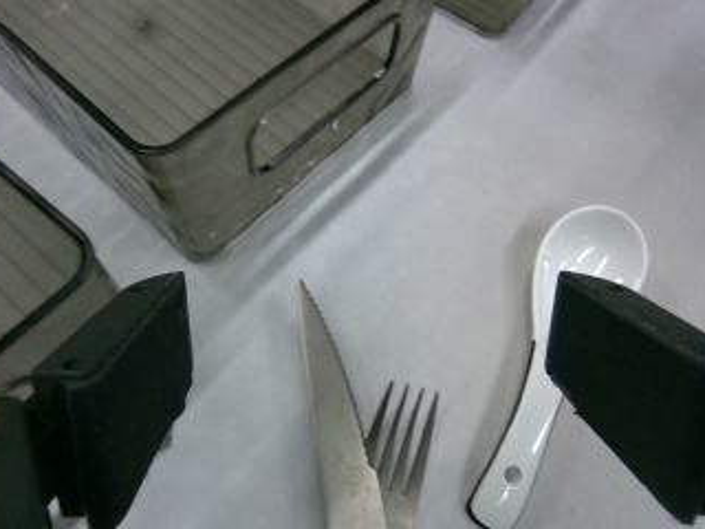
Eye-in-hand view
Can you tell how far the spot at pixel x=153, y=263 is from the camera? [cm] Depth: 19.8 cm.
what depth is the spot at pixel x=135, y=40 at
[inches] Roughly 9.7 in from the viewpoint.
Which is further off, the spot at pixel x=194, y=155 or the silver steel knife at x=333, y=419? The silver steel knife at x=333, y=419, by depth.
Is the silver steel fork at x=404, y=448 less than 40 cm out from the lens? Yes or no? Yes.
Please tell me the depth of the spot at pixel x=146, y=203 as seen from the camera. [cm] 17.8 cm, roughly.
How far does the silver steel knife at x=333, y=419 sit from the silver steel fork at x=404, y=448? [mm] It's about 33 mm.
